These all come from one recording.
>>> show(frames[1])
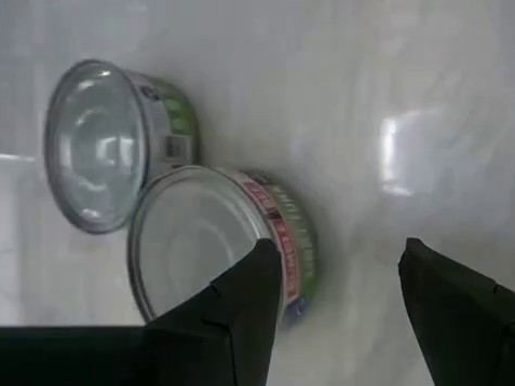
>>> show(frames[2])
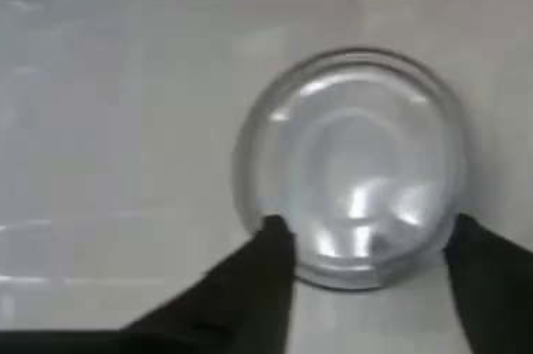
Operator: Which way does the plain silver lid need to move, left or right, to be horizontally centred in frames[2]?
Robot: left
